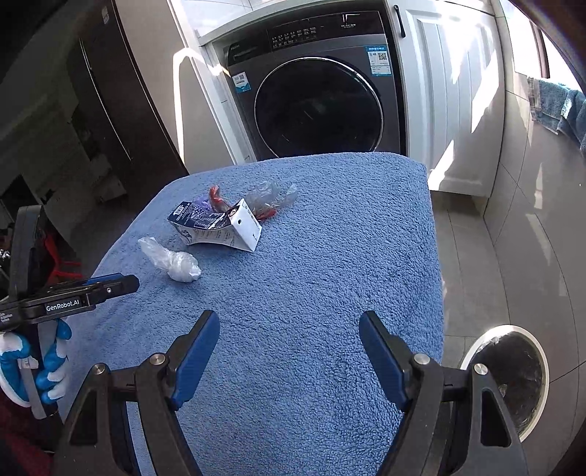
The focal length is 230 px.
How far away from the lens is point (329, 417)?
12.5 centimetres

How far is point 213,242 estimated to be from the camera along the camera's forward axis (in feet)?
0.865

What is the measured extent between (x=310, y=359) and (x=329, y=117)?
765 mm

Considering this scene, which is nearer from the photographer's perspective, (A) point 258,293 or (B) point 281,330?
(B) point 281,330

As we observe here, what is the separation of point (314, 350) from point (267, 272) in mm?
96

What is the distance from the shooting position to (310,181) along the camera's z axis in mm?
323

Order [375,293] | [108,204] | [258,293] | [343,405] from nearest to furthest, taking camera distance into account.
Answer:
[343,405] < [375,293] < [258,293] < [108,204]

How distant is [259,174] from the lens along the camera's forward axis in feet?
1.286

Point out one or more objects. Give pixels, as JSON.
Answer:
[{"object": "round bin", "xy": [513, 376]}]

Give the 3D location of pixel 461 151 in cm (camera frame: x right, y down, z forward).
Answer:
(64.2, -38.7, 59.1)

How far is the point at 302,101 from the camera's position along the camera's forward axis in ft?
2.141

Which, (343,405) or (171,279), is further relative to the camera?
(171,279)

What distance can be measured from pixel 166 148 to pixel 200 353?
127.7cm

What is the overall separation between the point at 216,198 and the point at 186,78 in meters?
0.787

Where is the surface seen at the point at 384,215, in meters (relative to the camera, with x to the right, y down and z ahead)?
(0.107, -0.045, 0.238)

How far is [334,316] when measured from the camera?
6.98 inches

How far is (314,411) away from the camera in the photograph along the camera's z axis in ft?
0.428

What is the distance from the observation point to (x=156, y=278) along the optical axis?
275mm
